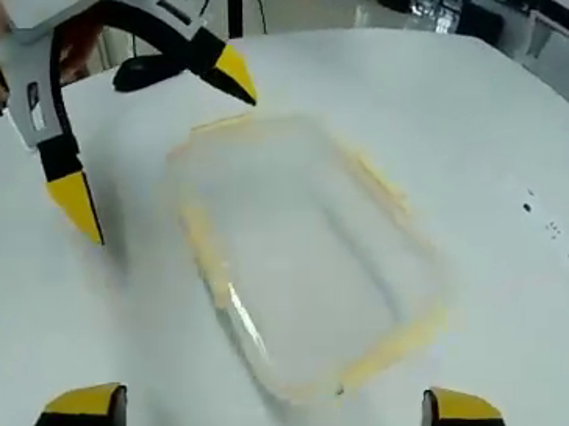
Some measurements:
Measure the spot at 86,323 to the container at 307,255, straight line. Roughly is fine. 17 cm or so.
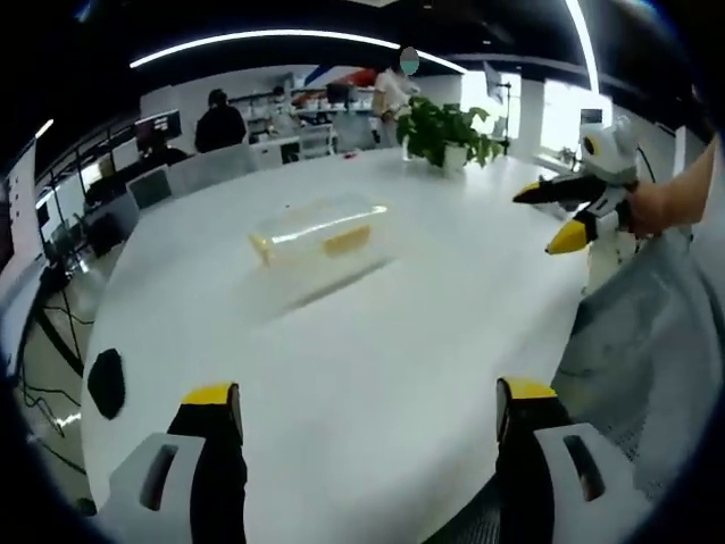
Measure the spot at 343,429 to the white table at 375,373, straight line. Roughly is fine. 6 cm or so.
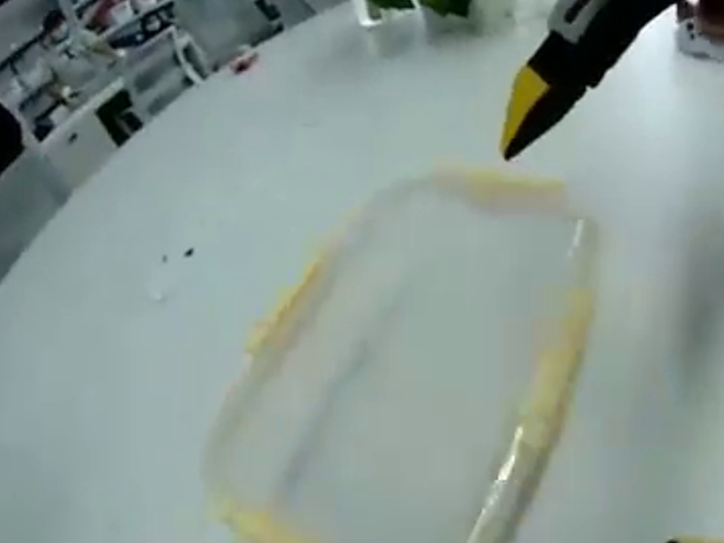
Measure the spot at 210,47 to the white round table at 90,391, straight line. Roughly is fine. 204 cm or so.
